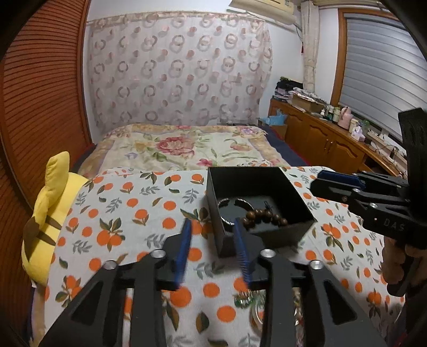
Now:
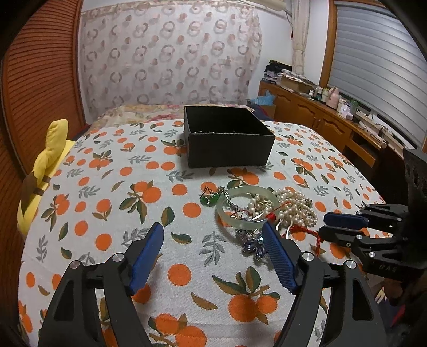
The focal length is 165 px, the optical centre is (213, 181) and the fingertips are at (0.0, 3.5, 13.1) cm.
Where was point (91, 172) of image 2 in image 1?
[101, 252]
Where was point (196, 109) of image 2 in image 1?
[223, 172]
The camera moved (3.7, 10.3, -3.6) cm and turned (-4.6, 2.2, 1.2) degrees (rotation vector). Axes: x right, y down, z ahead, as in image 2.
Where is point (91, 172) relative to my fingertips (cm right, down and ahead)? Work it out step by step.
In image 1: (101, 252)
Lens distortion: too large to triangulate
Depth ≈ 21.1 cm
Right of the camera ≈ -19.6 cm
Down from the camera ≈ -1.5 cm
From the fingertips = (right, down, depth) − fingertips = (-19.6, -1.5, 21.1) − (0.0, 3.5, 13.1) = (-19.6, -5.0, 8.0) cm
Between the fingers? no
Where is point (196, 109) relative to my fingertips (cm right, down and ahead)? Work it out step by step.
In image 1: (223, 172)
Lens distortion: too large to triangulate
Depth ≈ 29.5 cm
Right of the camera ≈ -3.2 cm
Down from the camera ≈ -14.0 cm
From the fingertips = (right, down, depth) − fingertips = (-3.2, -14.0, 29.5) − (0.0, 3.5, 13.1) = (-3.2, -17.5, 16.4) cm
Between the fingers? no
